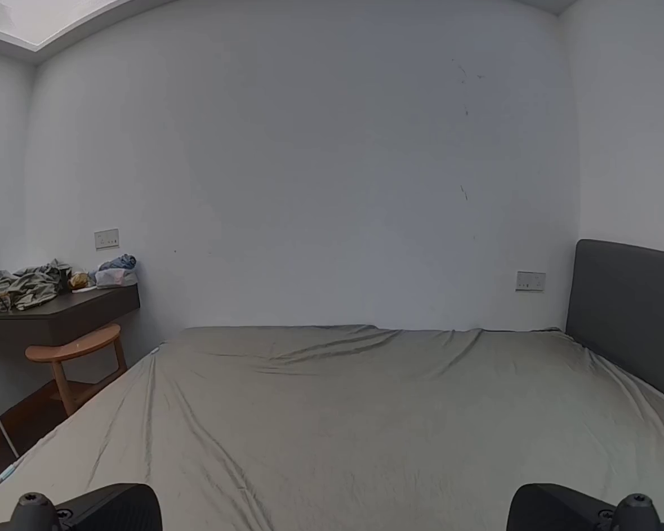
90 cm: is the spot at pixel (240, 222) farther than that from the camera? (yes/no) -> yes
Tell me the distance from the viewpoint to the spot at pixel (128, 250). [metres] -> about 1.488 m
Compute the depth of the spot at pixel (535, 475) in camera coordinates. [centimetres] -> about 48.4 cm
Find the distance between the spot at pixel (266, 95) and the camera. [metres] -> about 1.384 m
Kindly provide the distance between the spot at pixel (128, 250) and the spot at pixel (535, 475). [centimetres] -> about 189.2 cm
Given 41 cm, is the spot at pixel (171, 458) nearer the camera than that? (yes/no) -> no
